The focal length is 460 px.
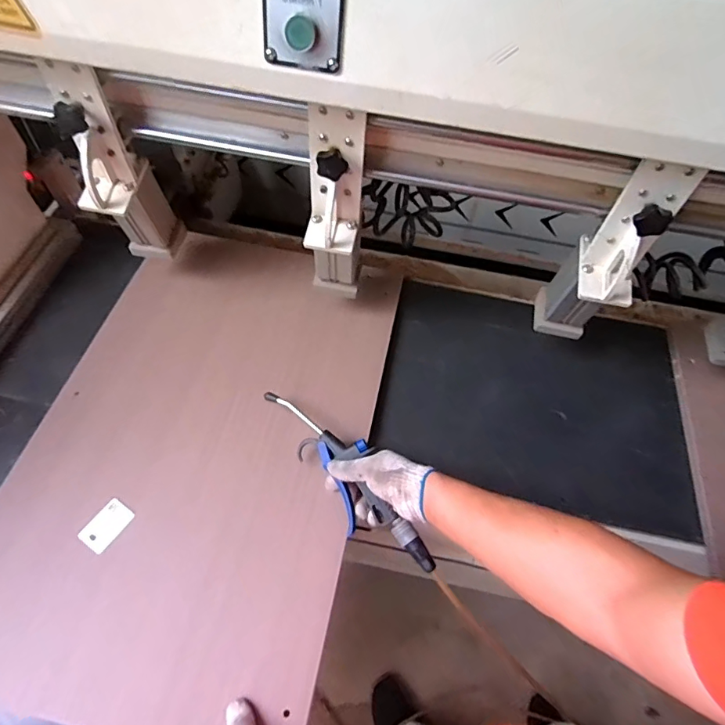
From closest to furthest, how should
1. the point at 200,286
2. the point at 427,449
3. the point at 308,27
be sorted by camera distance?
the point at 308,27
the point at 427,449
the point at 200,286

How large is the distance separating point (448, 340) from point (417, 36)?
1.616 feet

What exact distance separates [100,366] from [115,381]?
0.040 m

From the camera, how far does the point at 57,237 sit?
865mm

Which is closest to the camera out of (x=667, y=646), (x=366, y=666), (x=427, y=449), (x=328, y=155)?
(x=667, y=646)

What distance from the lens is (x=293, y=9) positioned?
0.412 meters

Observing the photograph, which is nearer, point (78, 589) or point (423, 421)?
point (78, 589)

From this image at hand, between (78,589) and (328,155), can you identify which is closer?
(328,155)

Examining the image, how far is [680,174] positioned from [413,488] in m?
0.453

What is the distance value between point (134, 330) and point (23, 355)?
210 millimetres

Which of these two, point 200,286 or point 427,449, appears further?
point 200,286

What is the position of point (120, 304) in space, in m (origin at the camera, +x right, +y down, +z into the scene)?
(-0.415, -0.100, 0.795)

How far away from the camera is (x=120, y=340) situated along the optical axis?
0.757m

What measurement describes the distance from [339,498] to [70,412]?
1.408 feet

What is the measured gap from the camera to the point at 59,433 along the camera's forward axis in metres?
0.691

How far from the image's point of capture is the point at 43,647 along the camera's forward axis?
0.555 meters

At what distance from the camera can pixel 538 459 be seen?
731mm

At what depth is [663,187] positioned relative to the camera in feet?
1.661

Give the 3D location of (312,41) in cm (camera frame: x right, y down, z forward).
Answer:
(-4.5, -28.9, 41.9)

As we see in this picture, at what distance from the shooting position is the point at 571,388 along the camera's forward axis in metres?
0.799

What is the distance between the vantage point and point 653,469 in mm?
744

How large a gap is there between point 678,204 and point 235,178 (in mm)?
1402

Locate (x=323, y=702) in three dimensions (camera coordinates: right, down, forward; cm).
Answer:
(-10.0, 88.2, 120.4)
